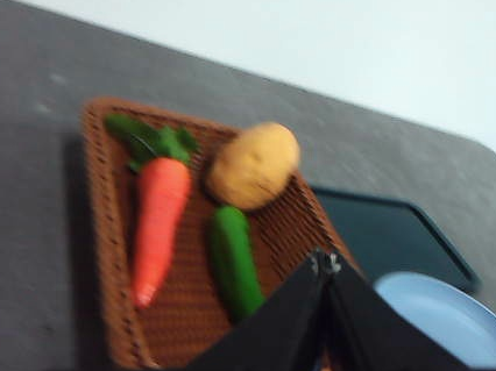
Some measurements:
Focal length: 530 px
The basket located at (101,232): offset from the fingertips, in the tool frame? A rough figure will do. Go 13 cm to the left, 8 cm down and 17 cm forward.
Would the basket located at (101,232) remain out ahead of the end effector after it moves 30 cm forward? No
